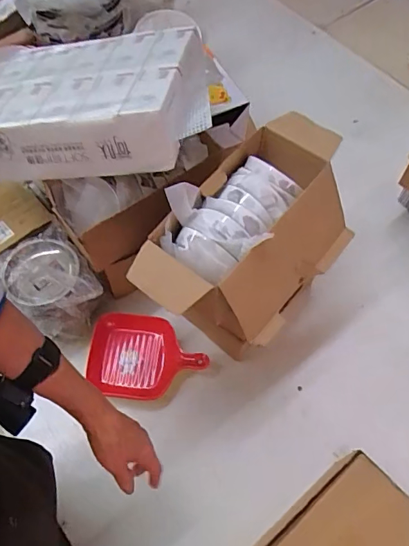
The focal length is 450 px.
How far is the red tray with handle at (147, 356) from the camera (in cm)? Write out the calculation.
Opposite edges: (87, 357), (209, 357)
Real size ≈ 22.1 cm
Apparent size = 209 - 87 = 122 px
Depth = focal length · real size / apparent size = 450 · 22.1 / 122 = 81.5 cm
